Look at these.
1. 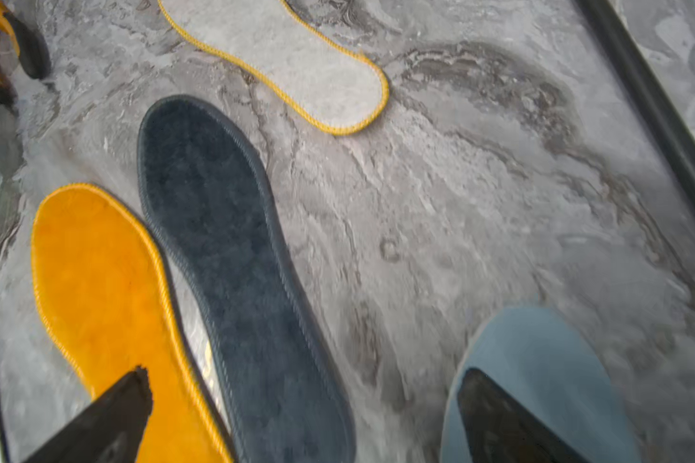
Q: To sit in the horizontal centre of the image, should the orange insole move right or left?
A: right
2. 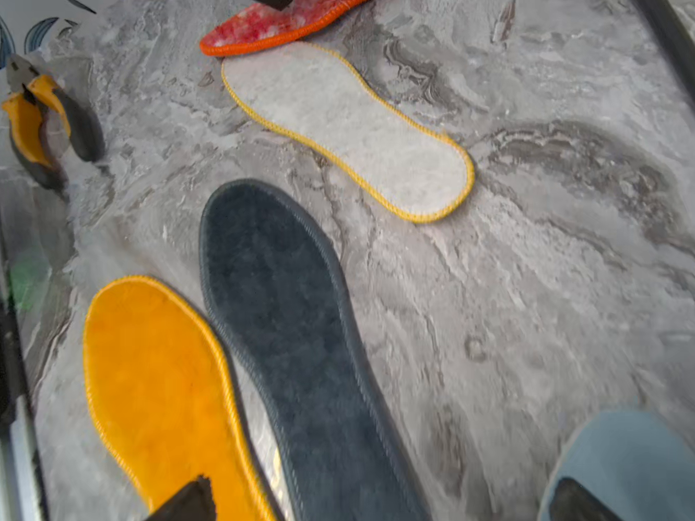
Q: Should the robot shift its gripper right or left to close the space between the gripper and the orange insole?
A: left
